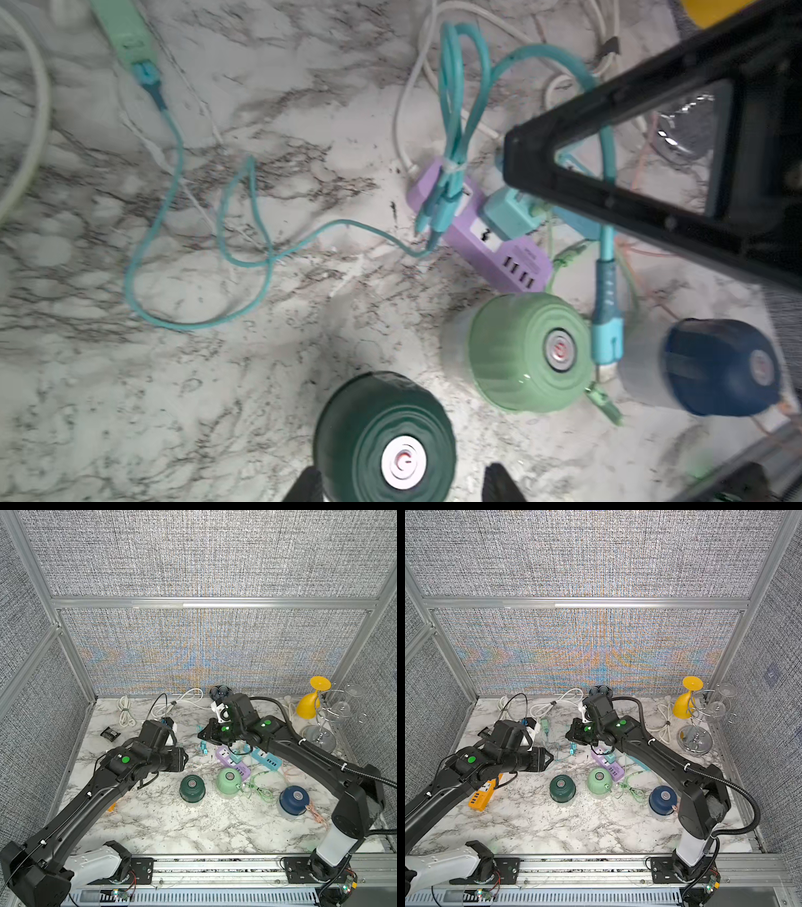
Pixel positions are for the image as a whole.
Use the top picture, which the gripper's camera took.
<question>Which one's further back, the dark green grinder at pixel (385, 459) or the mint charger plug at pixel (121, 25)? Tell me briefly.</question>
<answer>The mint charger plug, by depth.</answer>
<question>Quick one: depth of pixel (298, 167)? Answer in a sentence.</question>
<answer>I'd estimate 324 millimetres.</answer>
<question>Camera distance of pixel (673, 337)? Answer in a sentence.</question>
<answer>Its depth is about 356 millimetres.</answer>
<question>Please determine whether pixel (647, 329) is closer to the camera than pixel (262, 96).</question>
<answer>No</answer>
